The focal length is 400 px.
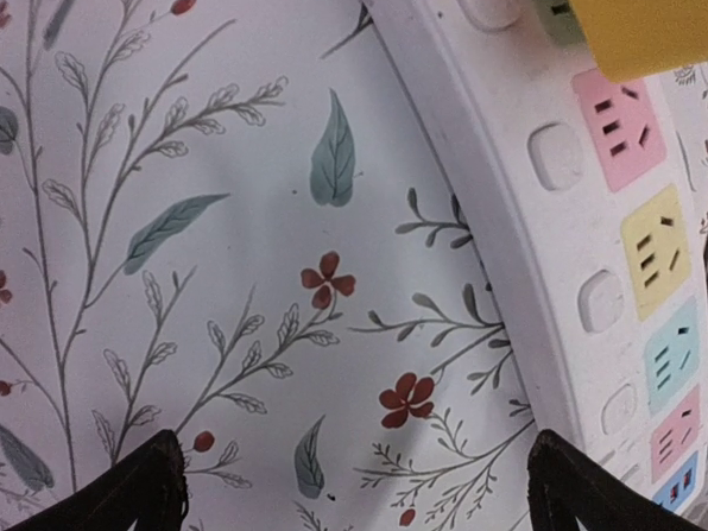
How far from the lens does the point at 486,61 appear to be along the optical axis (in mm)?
82

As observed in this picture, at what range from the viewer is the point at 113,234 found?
97 millimetres

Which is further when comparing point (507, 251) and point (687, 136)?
point (687, 136)

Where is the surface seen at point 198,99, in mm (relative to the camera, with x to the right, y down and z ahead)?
(-42, -44, 97)

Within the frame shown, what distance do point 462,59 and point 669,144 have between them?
0.08 m

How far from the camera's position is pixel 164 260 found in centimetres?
10.1

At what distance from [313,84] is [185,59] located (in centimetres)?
3.7

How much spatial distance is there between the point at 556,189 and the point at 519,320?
0.131 feet

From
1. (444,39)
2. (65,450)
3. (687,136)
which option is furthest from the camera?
(687,136)

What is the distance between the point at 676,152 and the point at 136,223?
0.541 feet

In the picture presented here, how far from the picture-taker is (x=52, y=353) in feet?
0.32

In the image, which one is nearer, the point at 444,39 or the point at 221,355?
the point at 444,39

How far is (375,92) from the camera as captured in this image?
0.351ft

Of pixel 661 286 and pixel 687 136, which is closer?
pixel 661 286

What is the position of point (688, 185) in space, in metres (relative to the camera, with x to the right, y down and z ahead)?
(0.112, -0.026, 0.102)

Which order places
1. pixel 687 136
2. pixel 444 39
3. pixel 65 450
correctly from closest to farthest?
pixel 444 39
pixel 65 450
pixel 687 136

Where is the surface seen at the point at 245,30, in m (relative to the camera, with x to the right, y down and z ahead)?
(-0.030, -0.065, 0.097)

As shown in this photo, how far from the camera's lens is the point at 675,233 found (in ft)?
0.34

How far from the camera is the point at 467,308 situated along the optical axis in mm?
121

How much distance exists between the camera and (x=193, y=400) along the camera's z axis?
107 millimetres

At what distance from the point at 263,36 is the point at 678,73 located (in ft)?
0.60

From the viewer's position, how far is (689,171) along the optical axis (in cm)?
14.0

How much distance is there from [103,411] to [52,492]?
0.154 ft
